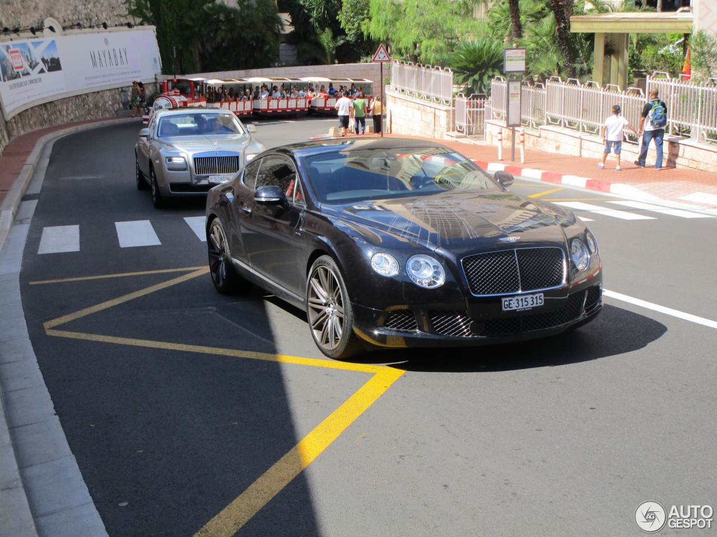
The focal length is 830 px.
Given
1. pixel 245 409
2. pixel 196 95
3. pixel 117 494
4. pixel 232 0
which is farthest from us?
pixel 232 0

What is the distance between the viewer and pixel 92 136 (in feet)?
118

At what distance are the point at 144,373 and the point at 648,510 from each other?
12.4ft

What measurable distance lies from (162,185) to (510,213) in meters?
10.0

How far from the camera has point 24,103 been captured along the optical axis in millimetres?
37531

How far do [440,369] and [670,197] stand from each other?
1104cm

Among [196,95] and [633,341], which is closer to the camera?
[633,341]

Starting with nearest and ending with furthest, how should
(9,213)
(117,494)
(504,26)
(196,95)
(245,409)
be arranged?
1. (117,494)
2. (245,409)
3. (9,213)
4. (504,26)
5. (196,95)

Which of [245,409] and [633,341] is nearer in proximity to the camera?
[245,409]

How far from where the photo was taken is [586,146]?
72.0 ft

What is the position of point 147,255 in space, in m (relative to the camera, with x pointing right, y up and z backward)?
(-2.83, 0.18, -11.11)

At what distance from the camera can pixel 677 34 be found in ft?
125

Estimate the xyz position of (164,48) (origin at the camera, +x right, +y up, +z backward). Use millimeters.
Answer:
(-13342, 15152, -57000)

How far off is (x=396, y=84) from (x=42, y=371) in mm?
32882

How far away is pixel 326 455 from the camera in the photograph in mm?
4562

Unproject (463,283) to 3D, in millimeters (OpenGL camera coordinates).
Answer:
(699, -103, -5520)

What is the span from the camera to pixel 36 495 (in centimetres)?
430

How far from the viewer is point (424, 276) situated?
219 inches

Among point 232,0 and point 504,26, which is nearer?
point 504,26

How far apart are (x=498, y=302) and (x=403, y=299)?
64 cm

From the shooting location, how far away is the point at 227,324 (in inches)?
293

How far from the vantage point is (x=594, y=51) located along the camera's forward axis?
90.3 ft

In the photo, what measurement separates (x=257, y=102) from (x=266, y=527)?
44743 mm
